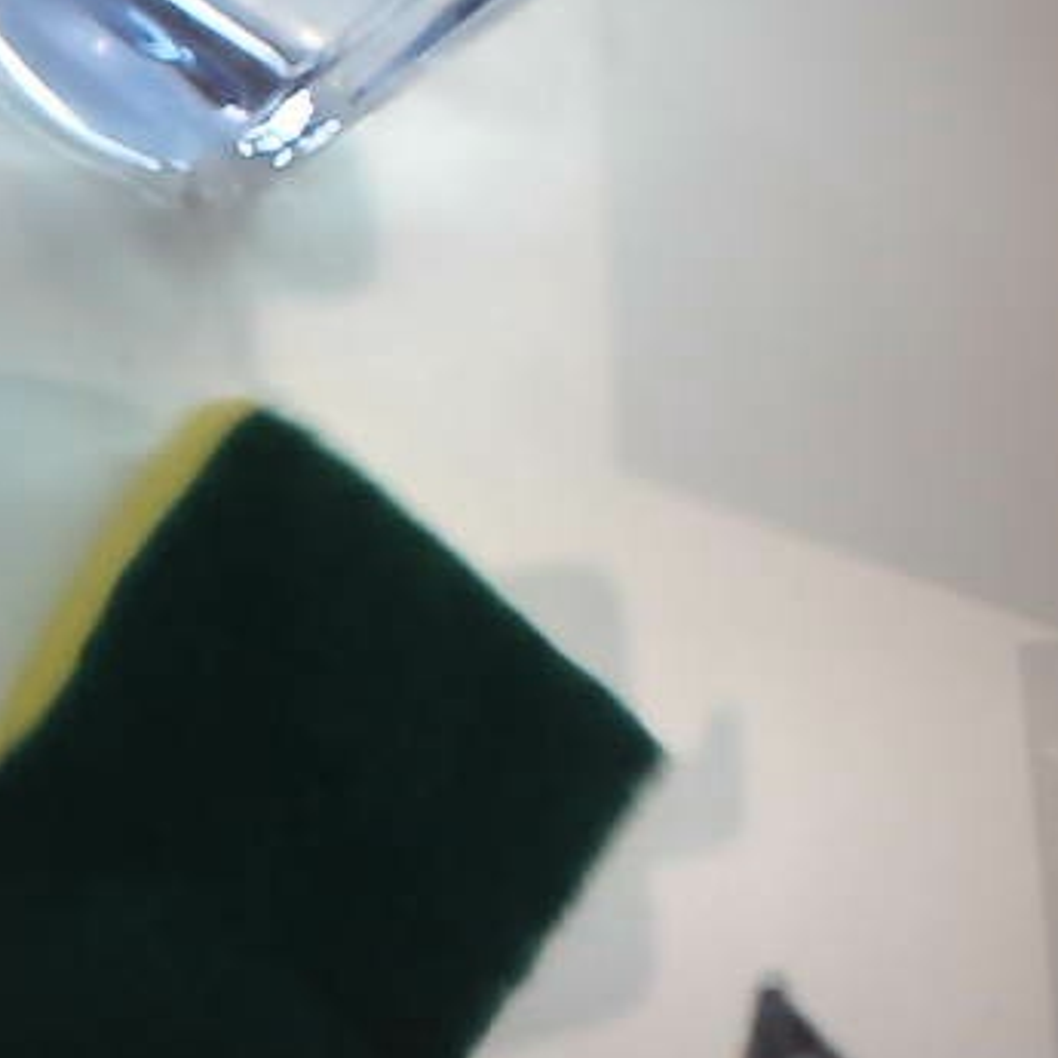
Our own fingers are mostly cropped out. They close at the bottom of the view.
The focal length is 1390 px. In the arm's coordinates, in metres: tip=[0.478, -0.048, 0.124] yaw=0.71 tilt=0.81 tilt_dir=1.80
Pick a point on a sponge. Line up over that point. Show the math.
Sponge: at (237, 817)
Where the gripper would land: (71, 912)
Gap right in the image ~ 0.020 m
Gap up in the image ~ 0.011 m
Image right, in the arm's axes = (cos(yaw), sin(yaw)) = (cos(0.71), sin(0.71)) = (0.758, 0.652)
Image up, in the arm's axes = (-sin(yaw), cos(yaw)) = (-0.652, 0.758)
Move = gap right * image right + gap up * image up = 0.020 * (0.758, 0.652) + 0.011 * (-0.652, 0.758) = (0.008, 0.021) m
Target = tip + move = (0.478, -0.048) + (0.008, 0.021) = (0.486, -0.027) m
Length of the move = sqrt(0.008**2 + 0.021**2) = 0.022 m
Lined up already (within 0.02 m)? 0.022 >= 0.02, so no
